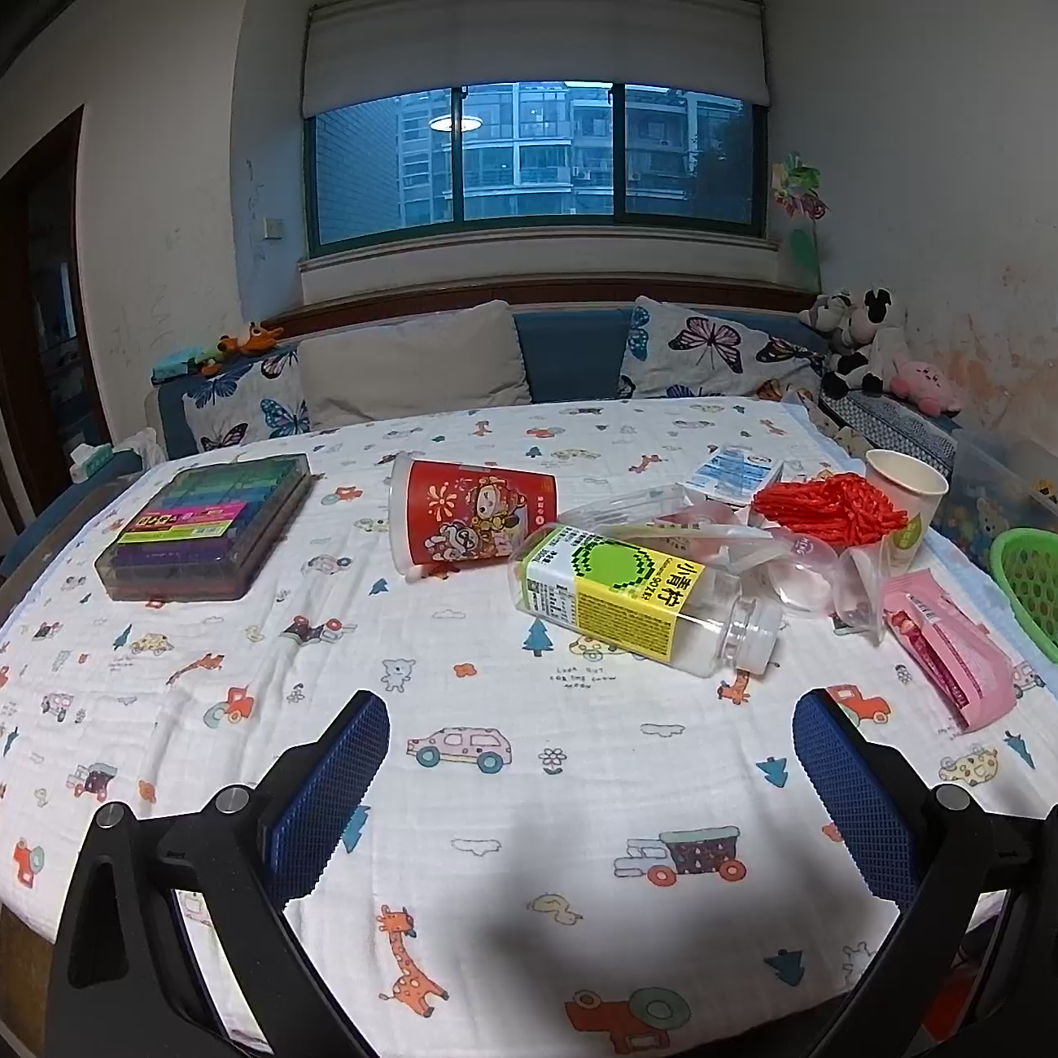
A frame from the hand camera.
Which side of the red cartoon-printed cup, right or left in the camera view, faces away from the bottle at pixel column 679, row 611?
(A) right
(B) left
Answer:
(B) left
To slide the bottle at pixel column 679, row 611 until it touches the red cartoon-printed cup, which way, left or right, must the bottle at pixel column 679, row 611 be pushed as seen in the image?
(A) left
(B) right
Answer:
(A) left
